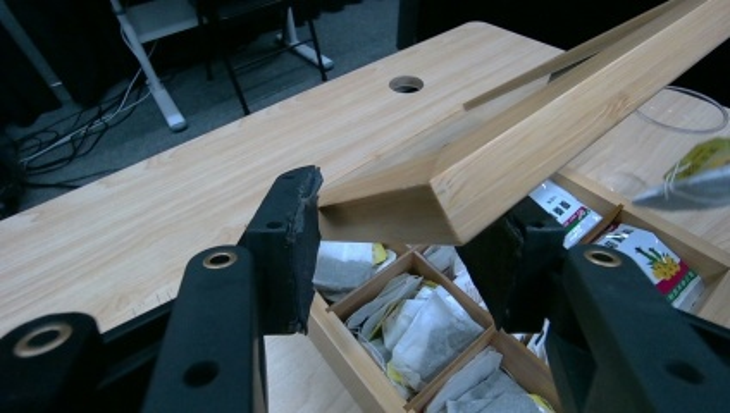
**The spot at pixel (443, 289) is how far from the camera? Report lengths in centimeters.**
22.7 centimeters

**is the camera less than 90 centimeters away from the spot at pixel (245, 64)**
No

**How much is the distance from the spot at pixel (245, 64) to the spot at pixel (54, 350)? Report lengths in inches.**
87.5 inches

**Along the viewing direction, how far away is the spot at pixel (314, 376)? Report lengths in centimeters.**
27.0 centimeters

